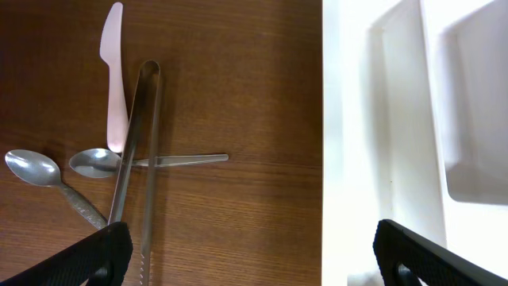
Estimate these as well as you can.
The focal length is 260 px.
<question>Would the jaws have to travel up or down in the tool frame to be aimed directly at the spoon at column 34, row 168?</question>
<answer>It's down in the gripper's frame.</answer>
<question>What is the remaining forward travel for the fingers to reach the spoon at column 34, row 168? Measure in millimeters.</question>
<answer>121 millimeters along the approach axis.</answer>
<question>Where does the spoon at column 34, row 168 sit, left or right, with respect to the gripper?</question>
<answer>left</answer>
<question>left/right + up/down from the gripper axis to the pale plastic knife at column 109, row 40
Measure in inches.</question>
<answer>Go 6.2 inches left and 2.0 inches up.</answer>
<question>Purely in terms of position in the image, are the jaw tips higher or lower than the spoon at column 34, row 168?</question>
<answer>The jaw tips are lower in the image.</answer>
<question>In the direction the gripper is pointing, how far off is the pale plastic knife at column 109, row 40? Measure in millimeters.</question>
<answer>Roughly 227 millimeters ahead of the tips.</answer>
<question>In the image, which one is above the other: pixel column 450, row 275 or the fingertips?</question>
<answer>The fingertips appear above pixel column 450, row 275 in the image.</answer>
